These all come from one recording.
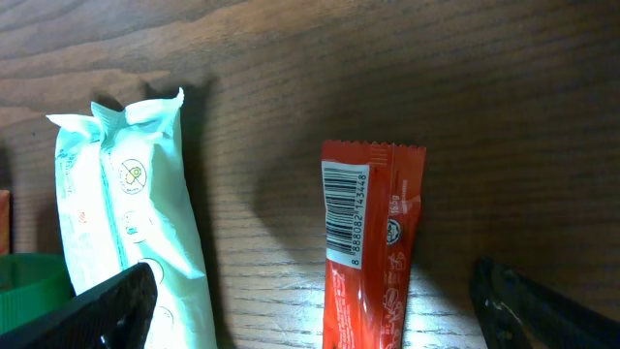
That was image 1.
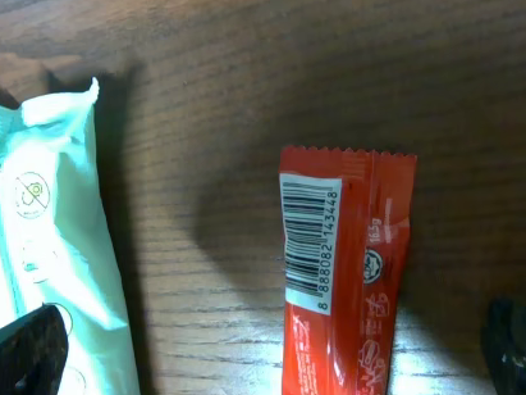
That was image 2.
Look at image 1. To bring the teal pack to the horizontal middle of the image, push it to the right.
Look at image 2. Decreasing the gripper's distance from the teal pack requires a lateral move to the left.
